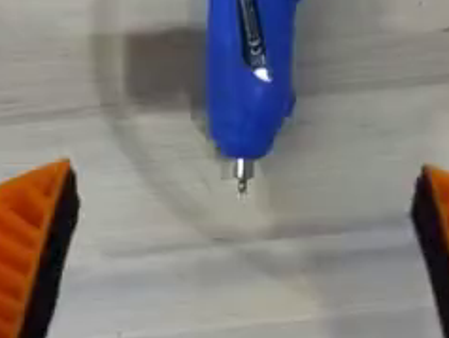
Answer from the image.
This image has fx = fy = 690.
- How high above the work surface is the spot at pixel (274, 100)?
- It's 4.2 centimetres up.
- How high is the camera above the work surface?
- It's 39.5 centimetres up.
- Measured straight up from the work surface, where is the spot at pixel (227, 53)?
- Its height is 4.1 centimetres.
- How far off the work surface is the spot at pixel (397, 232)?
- It's 0.0 centimetres up.
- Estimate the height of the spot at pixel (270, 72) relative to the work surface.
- It's 4.3 centimetres up.
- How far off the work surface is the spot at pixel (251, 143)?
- Its height is 4.1 centimetres.
